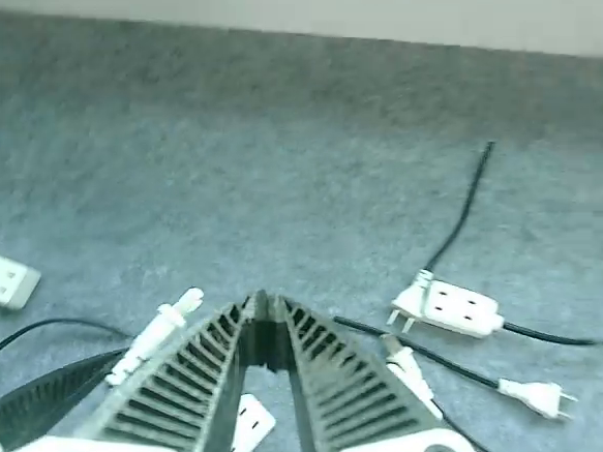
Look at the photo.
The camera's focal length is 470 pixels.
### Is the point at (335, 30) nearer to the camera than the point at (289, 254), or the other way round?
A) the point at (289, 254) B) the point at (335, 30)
A

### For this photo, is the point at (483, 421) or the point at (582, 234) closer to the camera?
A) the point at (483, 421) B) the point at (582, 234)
A

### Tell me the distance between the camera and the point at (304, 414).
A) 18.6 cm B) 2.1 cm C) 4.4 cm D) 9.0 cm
D

